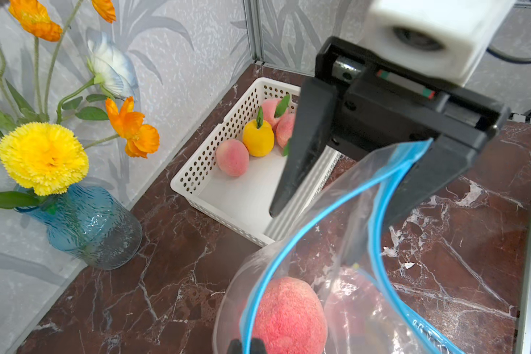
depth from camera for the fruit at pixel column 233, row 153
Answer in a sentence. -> The camera is 514 mm from the fruit at pixel column 233, row 153.
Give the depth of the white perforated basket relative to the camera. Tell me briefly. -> Estimated at 533 mm.
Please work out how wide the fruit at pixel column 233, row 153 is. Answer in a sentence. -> That'd be about 71 mm.
